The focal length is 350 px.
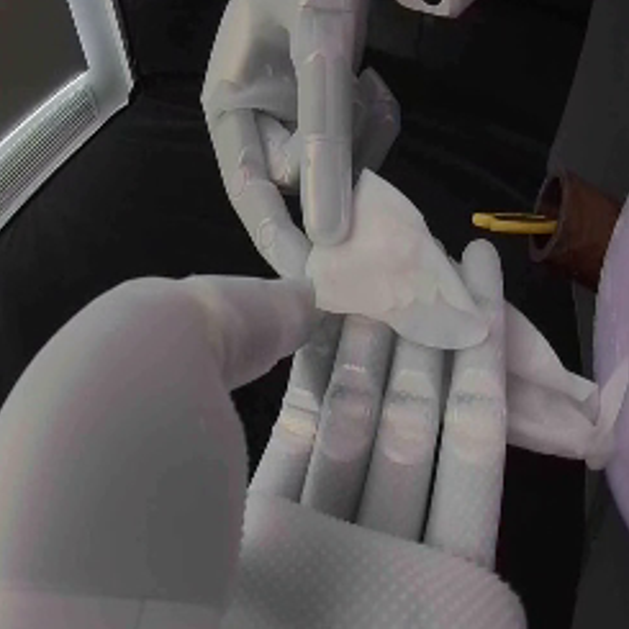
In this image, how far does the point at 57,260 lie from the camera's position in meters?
0.842

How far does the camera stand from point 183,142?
3.631ft

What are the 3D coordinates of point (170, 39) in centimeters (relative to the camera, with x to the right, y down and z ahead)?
(-53.0, -91.4, 117.5)

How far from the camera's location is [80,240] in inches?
34.70

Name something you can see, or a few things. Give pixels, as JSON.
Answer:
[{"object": "mask", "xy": [391, 275]}]

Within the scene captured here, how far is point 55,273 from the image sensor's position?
0.818 meters

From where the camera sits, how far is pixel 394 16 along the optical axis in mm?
975

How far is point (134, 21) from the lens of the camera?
3.820 ft

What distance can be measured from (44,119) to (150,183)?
1.789 ft

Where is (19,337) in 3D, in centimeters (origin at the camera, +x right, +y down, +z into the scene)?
(-78.9, 4.4, 71.1)

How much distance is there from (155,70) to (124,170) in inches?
20.48

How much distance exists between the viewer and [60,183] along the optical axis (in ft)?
3.321

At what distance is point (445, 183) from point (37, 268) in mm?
1241

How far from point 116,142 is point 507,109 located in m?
1.371

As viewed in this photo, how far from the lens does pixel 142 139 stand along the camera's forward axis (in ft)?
3.691
